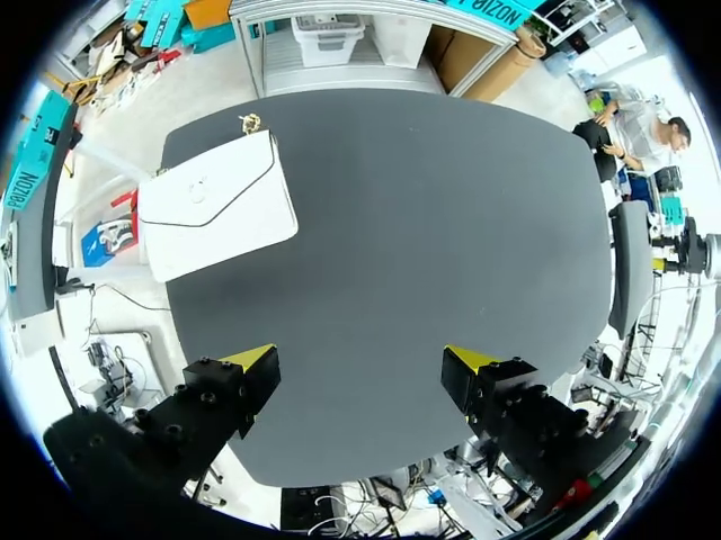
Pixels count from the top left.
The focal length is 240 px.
<question>How far does the camera sit from the spot at (255, 370)? (Unit: millimetres)</question>
<answer>About 85 mm.</answer>
<question>Is distance camera to the gold fitting at (250, 123) smaller than 500 mm? Yes or no?</question>
<answer>Yes.</answer>
<question>Tell me how far into the scene the spot at (215, 132) sits, measured from the camera. (Unit: millimetres)</question>
<answer>About 275 mm.</answer>
<question>Which of these is closer to the viewer: the spot at (286, 444) or the spot at (275, 178)?</question>
<answer>The spot at (275, 178).</answer>
<question>Estimate depth: the spot at (366, 222). (Unit: millimetres)</question>
<answer>About 321 mm.</answer>
<question>dist the gold fitting at (250, 123) to the spot at (205, 271)? (Unit: millimetres)</question>
<answer>About 206 mm.</answer>
